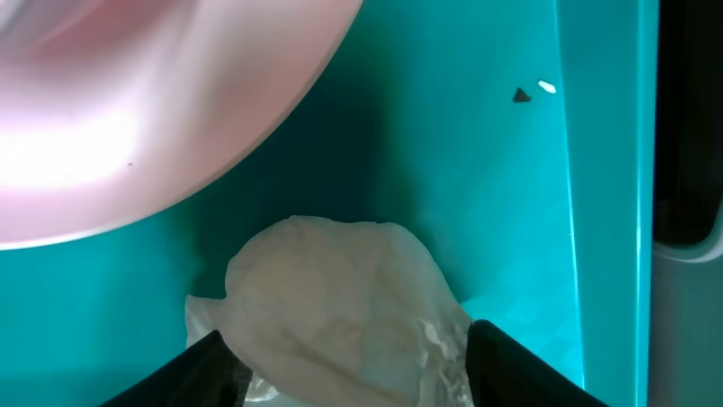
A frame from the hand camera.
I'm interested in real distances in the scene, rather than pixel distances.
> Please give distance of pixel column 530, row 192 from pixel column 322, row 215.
about 6.6 centimetres
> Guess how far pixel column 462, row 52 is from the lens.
about 9.7 centimetres
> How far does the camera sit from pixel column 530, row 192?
about 11.6 centimetres
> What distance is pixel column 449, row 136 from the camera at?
about 10.6 centimetres
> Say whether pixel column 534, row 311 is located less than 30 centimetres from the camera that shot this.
yes
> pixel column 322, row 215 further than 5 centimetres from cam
yes
